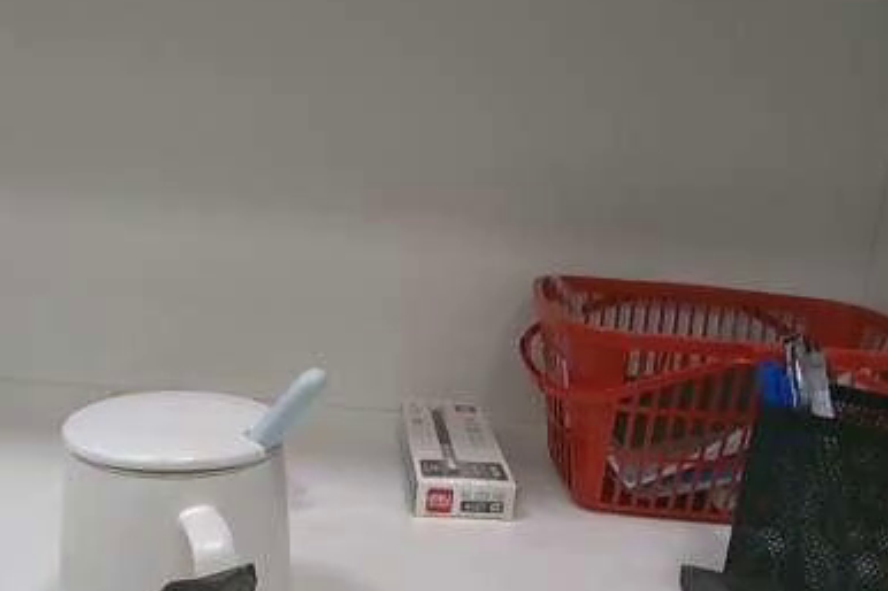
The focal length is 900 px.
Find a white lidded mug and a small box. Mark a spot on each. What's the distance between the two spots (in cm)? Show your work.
White lidded mug: at (175, 486), depth ≈ 30.4 cm
Small box: at (456, 463), depth ≈ 51.7 cm
Offset across the image ≈ 10.2 cm
Depth offset = 51.7 - 30.4 = 21.3 cm
Total distance = sqrt(offset across the image^2 + depth offset^2) = sqrt(10.2^2 + 21.3^2) = 23.6 cm
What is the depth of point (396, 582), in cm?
42.1
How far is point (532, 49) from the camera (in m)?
0.59
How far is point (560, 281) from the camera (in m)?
0.62
